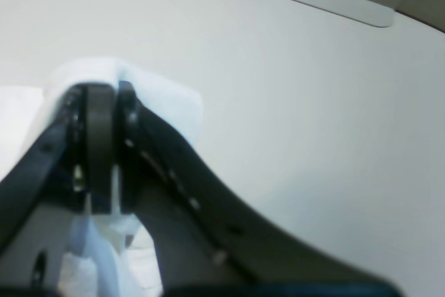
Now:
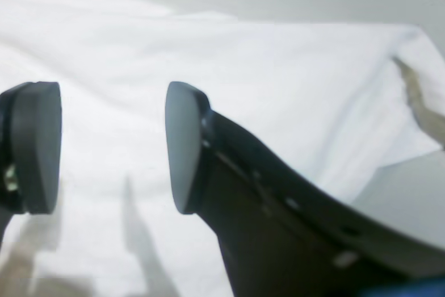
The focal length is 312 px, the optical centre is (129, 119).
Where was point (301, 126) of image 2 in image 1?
[251, 87]
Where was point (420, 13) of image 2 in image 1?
[319, 22]
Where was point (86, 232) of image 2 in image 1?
hidden
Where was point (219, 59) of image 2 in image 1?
[195, 50]
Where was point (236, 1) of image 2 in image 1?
[202, 14]
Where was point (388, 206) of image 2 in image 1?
[309, 130]
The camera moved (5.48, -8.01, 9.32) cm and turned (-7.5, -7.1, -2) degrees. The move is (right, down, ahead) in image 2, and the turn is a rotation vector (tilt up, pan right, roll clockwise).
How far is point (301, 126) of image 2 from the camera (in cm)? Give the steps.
Match in image 1: (251, 87)
Lens distortion: small
Without the rotation = (251, 87) rotated by (7.5, 7.1, 2) degrees = (303, 47)
Disparity in y = 47 − 126 = -79 px
Pixels from centre = 47 − 119 = -72 px
Depth = (focal length × move down − pixels from centre × move ahead) ÷ disparity = (312 × (-8.01) − (-72) × 9.32) ÷ (-79) = (-2499.12 − (-671.04)) ÷ (-79) = -1828.08 ÷ (-79) = 23.1 cm
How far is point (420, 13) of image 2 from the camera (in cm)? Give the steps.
Match in image 1: (319, 22)
Lens distortion: too large to triangulate
Estimated depth ≈ 27.6 cm
